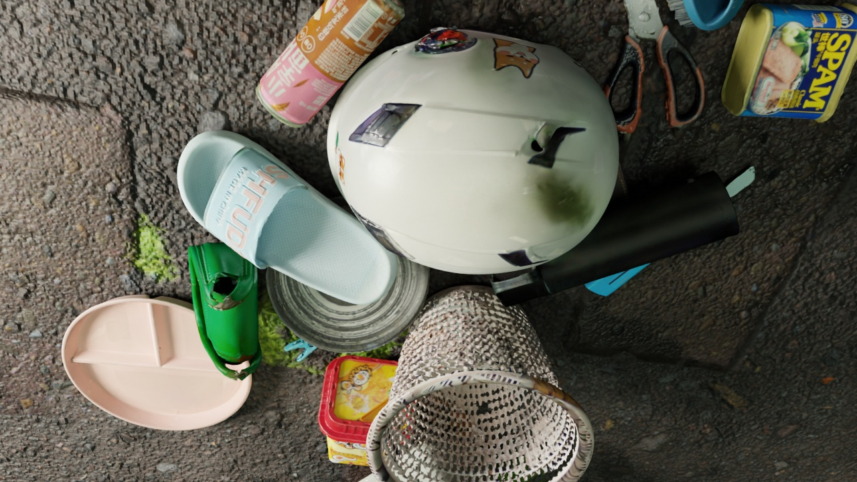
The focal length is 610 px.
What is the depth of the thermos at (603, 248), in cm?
62.5
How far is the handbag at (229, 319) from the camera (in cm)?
66.6
